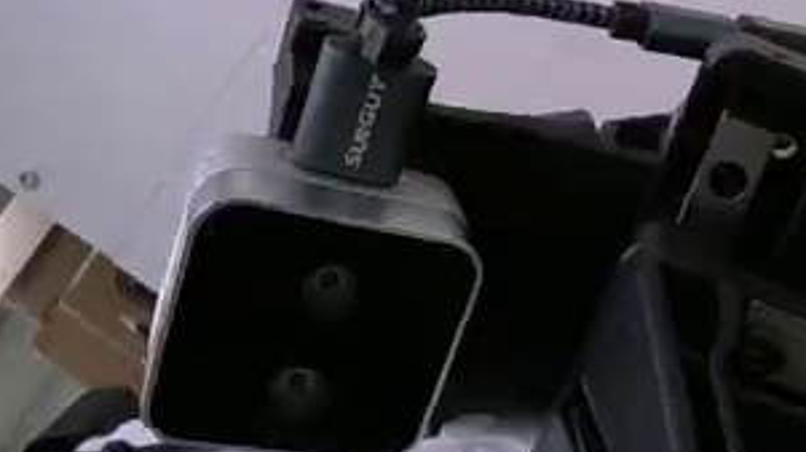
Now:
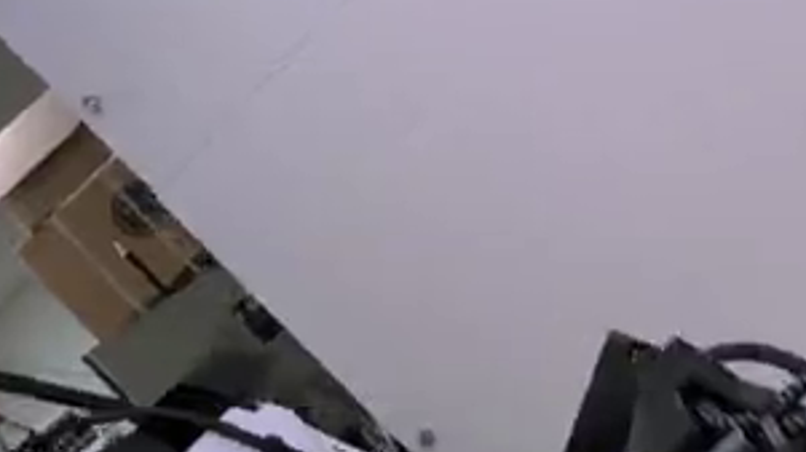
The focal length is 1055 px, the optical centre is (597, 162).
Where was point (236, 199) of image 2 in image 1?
hidden
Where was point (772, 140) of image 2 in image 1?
hidden
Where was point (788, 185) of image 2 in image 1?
hidden
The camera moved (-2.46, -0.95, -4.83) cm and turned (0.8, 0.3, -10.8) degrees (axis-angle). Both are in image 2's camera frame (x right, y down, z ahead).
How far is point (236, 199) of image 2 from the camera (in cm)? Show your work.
Same point in image 1: hidden, so can't triangulate
Depth: about 83.2 cm
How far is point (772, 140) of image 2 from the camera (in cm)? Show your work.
Same point in image 1: hidden, so can't triangulate
Depth: about 81.0 cm
